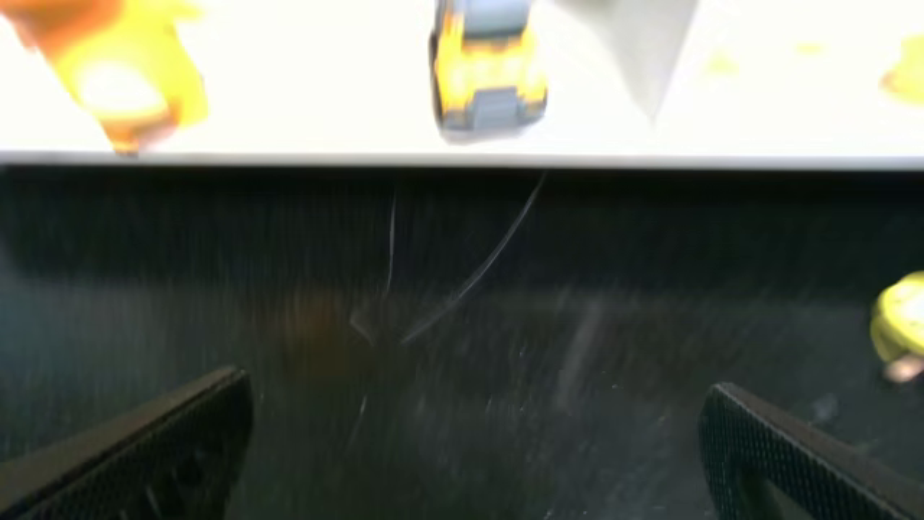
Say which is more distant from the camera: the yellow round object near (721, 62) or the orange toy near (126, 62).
The yellow round object.

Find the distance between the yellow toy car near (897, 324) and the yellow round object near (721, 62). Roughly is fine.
19 cm.

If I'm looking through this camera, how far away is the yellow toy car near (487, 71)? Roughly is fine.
24 cm.

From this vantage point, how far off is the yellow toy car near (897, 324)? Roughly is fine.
28 cm.

